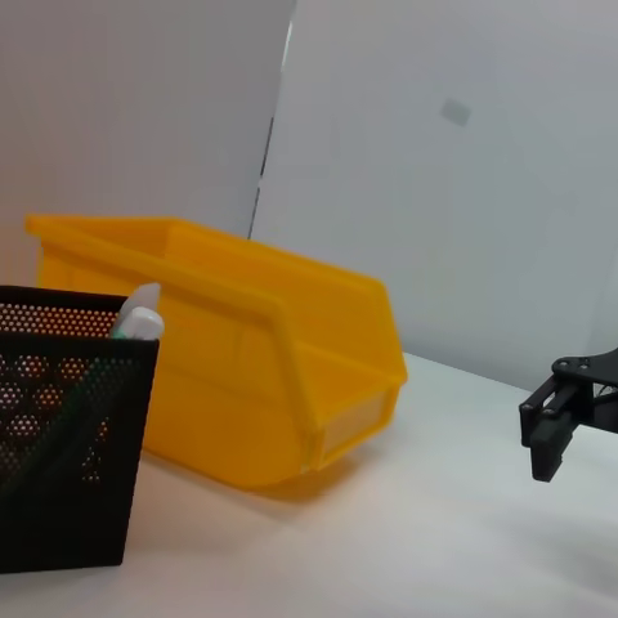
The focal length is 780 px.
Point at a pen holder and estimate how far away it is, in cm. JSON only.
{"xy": [59, 452], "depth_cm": 33.7}
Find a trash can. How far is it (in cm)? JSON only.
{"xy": [258, 375], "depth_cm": 43.5}
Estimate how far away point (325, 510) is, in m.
0.463
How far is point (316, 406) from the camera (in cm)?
43.0
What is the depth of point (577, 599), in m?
0.434
